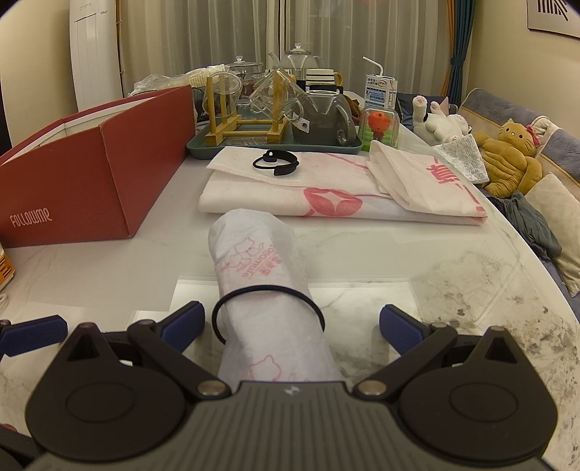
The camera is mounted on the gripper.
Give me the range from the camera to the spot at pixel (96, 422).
Approximately 3.7 centimeters.

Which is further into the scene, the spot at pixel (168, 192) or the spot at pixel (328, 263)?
The spot at pixel (168, 192).

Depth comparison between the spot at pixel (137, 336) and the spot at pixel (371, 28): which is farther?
The spot at pixel (371, 28).

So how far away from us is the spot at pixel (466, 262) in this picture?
Approximately 19.5 centimeters.

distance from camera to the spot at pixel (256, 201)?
Approximately 23.0 centimeters.

